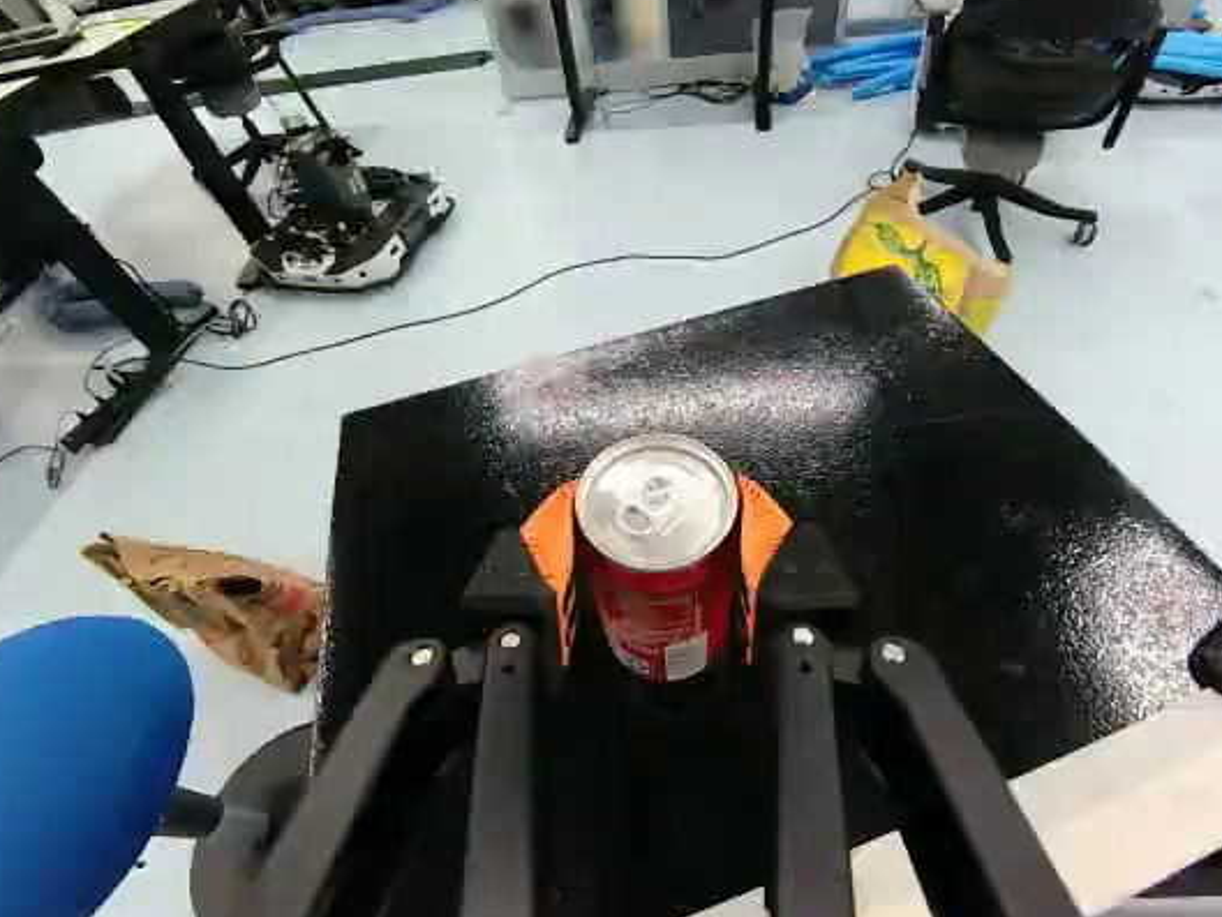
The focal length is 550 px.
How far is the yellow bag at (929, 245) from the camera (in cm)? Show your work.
Real size ≈ 42.3 cm
Opposite edges: (858, 218), (1008, 277)
Size in pixels = √((1008 - 858)² + (277 - 218)²) = 161 px
Distance = focal length · real size / size in pixels = 550 · 42.3 / 161 = 144.5 cm
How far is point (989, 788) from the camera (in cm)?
9.4
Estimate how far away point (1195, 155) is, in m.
2.030
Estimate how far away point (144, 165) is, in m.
2.855
